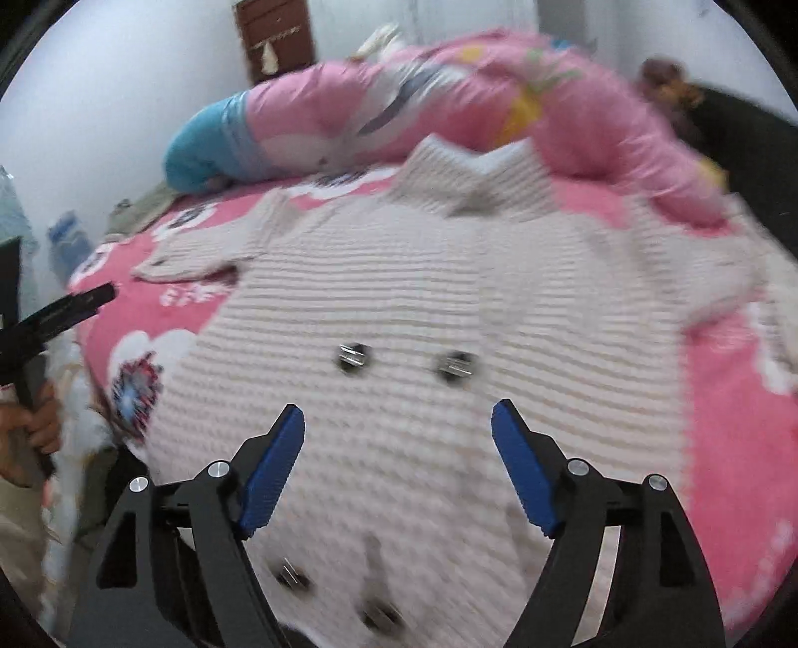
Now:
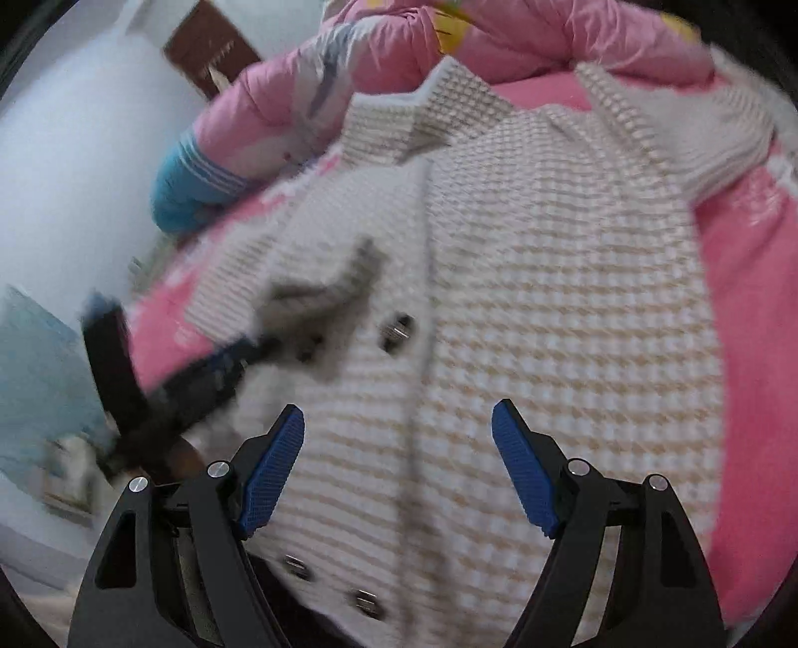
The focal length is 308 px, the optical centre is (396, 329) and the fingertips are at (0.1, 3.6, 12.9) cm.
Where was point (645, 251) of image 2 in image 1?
[644, 356]
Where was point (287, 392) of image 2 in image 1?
[314, 392]
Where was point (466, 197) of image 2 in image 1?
[513, 271]
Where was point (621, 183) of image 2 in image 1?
[633, 298]
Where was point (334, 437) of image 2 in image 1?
[378, 448]
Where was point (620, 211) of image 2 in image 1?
[629, 320]
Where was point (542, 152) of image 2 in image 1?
[579, 253]
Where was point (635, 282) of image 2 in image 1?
[634, 375]
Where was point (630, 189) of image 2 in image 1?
[639, 305]
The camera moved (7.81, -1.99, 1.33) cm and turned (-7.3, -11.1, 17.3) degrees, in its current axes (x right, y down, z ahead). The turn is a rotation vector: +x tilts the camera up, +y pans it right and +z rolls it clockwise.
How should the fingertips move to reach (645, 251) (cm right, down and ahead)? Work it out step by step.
In image 1: (644, 356)
Lens distortion: too large to triangulate
Depth ~ 12.3 cm
Right of the camera ~ 13.7 cm
Down from the camera ~ -4.3 cm
From the fingertips = (right, down, depth) - fingertips = (13.7, -4.3, 12.3) - (0.1, 3.6, 12.9) = (13.6, -7.9, -0.6) cm
Between the fingers? no
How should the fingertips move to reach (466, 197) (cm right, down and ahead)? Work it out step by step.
In image 1: (513, 271)
Lens distortion: small
Corrected for the turn = (513, 271) rotated by (7.3, 11.1, -17.3) degrees = (560, 175)
Parallax in x = 560 - 466 = 94 px
Pixels from centre = 560 - 396 = 164 px
Depth = (focal length * move right - pixels from centre * move ahead) / parallax = (308 * 7.81 - 164 * 1.33) / 94 = (2405.48 - 218.12) / 94 = 2187.36 / 94 = 23.3 cm
Right of the camera ~ 5.8 cm
Down from the camera ~ -11.0 cm
From the fingertips = (right, down, depth) - fingertips = (5.8, -11.0, 23.3) - (0.1, 3.6, 12.9) = (5.7, -14.6, 10.4) cm
Between the fingers? no
